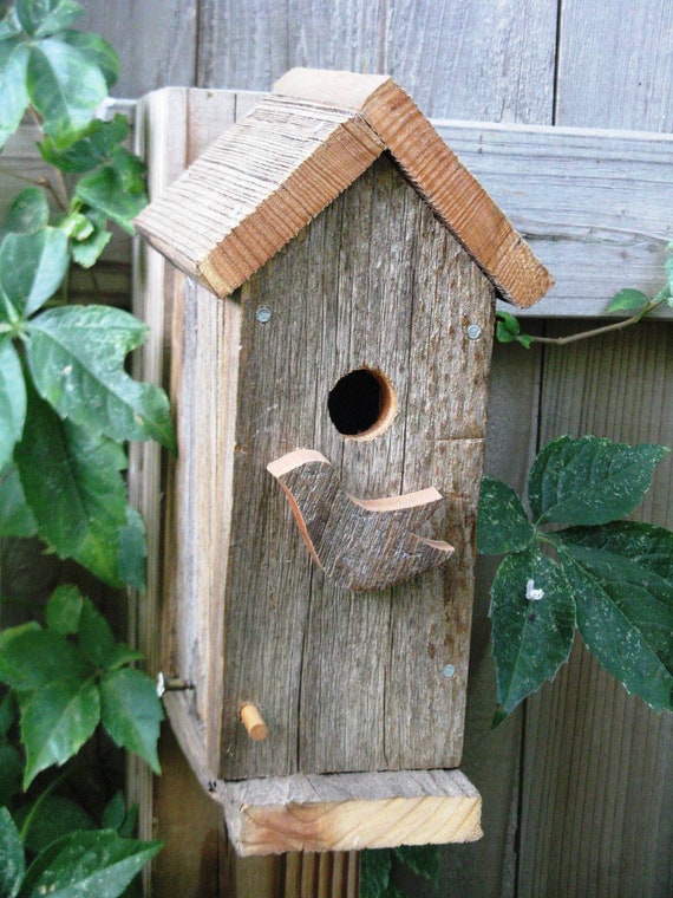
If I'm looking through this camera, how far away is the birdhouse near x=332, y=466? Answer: 79.2cm
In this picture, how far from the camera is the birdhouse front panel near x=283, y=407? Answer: 79.0cm
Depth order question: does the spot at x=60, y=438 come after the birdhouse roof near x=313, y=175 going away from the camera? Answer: yes
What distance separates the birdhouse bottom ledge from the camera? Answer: 82.1cm
